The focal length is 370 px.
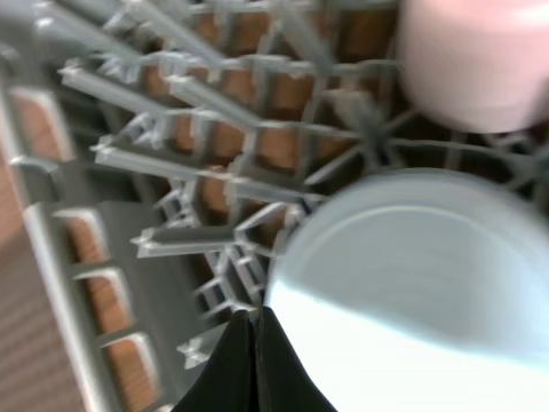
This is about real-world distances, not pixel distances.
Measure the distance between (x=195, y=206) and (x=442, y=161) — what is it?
0.494ft

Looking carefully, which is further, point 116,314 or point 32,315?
point 32,315

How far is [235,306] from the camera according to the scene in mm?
227

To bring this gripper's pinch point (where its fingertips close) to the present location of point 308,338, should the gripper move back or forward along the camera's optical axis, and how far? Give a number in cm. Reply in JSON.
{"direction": "forward", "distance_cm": 3.7}

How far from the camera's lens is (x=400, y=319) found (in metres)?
0.13

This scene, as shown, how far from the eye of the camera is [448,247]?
0.12 m

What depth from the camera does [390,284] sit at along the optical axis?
0.425ft

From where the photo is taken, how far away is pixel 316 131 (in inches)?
8.36

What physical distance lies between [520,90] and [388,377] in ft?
0.35

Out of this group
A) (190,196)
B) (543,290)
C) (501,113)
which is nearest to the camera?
(543,290)

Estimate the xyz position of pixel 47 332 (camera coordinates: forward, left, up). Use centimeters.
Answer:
(31.7, 20.5, -11.4)

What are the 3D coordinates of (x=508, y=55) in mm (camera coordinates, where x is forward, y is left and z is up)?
(113, -68, 44)

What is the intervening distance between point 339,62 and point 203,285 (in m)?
0.16

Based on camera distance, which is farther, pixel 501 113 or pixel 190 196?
pixel 190 196

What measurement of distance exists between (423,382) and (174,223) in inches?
7.10

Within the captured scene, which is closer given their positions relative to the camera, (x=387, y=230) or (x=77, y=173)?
(x=387, y=230)

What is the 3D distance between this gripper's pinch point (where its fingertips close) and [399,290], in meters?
0.06

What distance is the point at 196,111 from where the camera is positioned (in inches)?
9.88

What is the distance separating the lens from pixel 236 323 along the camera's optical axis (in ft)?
0.28

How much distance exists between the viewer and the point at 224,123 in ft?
0.81

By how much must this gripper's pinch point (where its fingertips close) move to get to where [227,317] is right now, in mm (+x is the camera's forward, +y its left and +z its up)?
(140, 23, -36)

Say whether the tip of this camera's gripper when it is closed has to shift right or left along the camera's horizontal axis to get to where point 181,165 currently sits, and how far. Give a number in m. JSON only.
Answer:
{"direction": "left", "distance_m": 0.052}

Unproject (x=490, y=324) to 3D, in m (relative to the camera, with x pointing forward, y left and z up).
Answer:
(0.122, -0.067, -0.037)

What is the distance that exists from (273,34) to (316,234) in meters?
0.15

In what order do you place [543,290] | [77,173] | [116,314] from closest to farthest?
1. [543,290]
2. [77,173]
3. [116,314]

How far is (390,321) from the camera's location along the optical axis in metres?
0.13

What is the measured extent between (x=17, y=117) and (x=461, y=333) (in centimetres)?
24.7
